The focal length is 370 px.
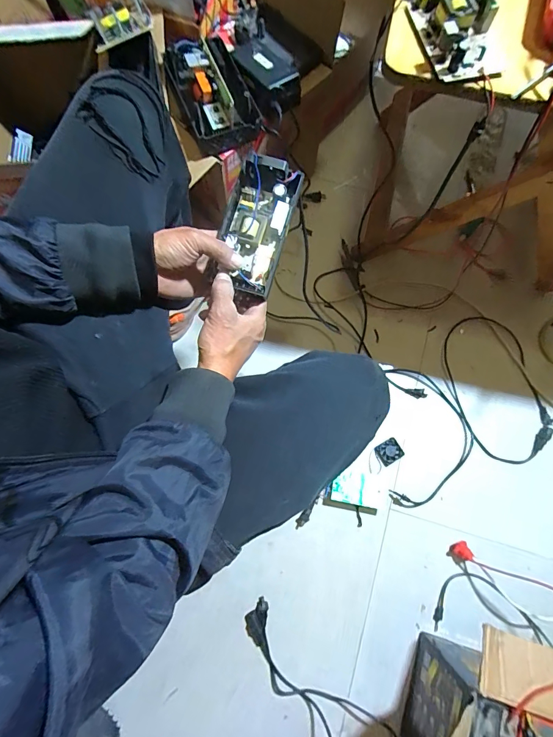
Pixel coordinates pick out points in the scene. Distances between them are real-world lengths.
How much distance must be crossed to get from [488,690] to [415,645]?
0.211 metres

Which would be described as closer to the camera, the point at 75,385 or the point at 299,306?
the point at 75,385

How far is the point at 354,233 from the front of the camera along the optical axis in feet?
3.171

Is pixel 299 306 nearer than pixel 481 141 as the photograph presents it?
Yes

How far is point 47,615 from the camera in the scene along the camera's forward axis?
22.4 cm

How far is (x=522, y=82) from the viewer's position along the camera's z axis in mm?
408

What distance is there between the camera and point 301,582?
2.618 ft

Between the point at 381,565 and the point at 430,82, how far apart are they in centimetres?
85.5

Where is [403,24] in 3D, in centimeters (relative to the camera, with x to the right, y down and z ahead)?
(15.3, -41.4, 44.3)

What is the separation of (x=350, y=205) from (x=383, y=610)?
978 mm

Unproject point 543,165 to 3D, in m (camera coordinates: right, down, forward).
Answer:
(0.437, -0.333, 0.601)

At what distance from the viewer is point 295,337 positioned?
3.107ft

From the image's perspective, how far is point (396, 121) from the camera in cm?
91.0

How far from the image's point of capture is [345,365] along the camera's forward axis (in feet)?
1.607

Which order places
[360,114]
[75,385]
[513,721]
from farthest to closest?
[360,114]
[513,721]
[75,385]

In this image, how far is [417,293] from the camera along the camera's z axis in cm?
94.2

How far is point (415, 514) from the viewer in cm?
82.5

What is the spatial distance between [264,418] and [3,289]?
12.00 inches

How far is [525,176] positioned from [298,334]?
54.0 centimetres

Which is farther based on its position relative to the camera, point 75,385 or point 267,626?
point 267,626

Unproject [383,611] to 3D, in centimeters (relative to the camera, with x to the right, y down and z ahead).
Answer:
(22.6, 51.6, 78.2)

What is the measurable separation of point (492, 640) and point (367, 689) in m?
0.291

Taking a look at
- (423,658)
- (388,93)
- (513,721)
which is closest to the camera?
(513,721)
